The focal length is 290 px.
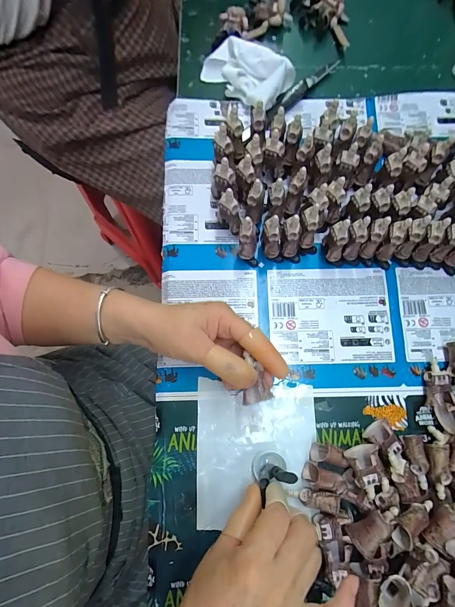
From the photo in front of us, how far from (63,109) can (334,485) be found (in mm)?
696

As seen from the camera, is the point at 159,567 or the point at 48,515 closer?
the point at 48,515

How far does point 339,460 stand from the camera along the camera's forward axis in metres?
0.250

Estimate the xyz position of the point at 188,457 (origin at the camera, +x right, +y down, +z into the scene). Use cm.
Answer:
(-3.8, 15.9, 27.4)

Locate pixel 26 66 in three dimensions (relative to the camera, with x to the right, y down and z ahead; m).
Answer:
(-0.310, -0.353, 0.549)

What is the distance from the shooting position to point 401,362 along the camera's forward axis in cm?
30.2

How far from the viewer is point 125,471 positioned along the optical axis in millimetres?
316

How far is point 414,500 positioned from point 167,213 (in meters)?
0.395

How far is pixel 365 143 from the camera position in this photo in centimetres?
34.3

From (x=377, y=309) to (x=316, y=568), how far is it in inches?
10.04

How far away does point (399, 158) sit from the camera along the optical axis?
327 mm

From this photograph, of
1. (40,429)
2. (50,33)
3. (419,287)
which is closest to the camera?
(40,429)

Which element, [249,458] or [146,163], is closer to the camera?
[249,458]

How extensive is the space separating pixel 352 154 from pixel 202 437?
0.331m

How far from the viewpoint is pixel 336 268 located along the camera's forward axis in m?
0.342

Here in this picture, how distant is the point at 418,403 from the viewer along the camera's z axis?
286 mm

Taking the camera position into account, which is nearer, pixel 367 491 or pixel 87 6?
pixel 367 491

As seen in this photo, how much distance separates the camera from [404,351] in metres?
0.305

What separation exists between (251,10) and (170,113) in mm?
175

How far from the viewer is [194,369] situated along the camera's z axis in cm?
30.8

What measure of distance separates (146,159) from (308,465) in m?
0.565

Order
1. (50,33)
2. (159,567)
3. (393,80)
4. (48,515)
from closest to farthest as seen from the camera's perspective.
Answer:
(48,515) → (159,567) → (393,80) → (50,33)

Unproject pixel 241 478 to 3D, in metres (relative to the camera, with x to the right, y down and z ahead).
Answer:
(0.015, 0.179, 0.266)
